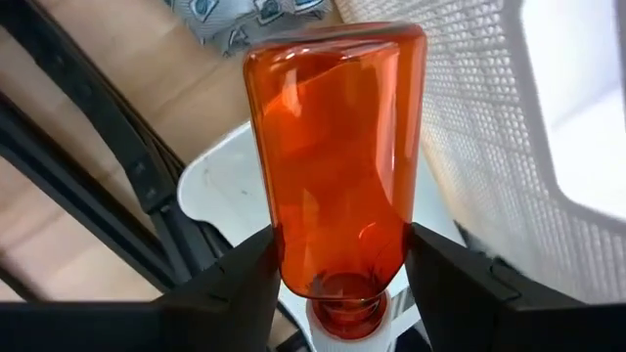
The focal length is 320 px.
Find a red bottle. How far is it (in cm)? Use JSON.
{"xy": [336, 155], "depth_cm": 7.9}
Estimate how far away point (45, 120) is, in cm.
21.0
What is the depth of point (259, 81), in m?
0.074
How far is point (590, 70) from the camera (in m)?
0.328
